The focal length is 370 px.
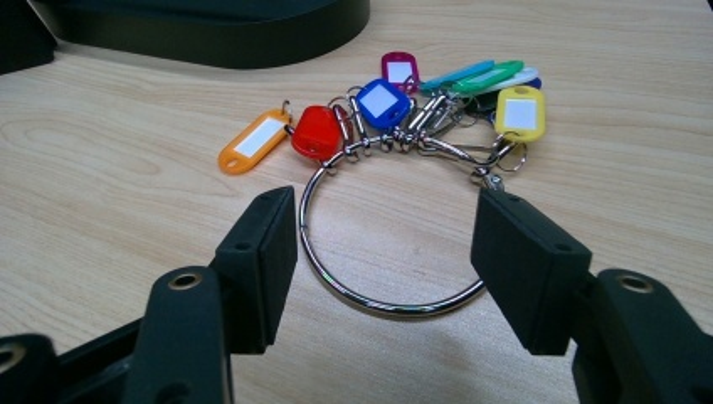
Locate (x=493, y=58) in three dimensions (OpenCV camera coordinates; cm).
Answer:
(8.7, -9.1, 23.0)

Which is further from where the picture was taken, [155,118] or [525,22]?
[525,22]

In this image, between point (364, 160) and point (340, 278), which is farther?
point (364, 160)

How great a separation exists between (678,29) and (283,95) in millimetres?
259

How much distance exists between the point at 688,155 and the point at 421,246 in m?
0.134

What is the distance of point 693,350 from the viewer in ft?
0.168

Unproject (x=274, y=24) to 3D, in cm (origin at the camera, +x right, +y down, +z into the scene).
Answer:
(-4.9, -10.7, 22.0)

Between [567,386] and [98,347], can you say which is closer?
[98,347]

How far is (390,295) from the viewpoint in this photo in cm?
13.2

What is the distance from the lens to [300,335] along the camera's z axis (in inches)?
4.92

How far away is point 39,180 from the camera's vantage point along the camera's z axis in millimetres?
185

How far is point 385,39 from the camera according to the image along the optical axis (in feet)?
0.837

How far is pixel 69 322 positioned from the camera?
133 mm

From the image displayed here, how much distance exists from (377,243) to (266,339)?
0.254ft

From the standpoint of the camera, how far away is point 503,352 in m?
0.117

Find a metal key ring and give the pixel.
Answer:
(380, 305)

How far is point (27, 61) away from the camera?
264mm

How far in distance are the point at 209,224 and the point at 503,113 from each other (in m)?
0.144
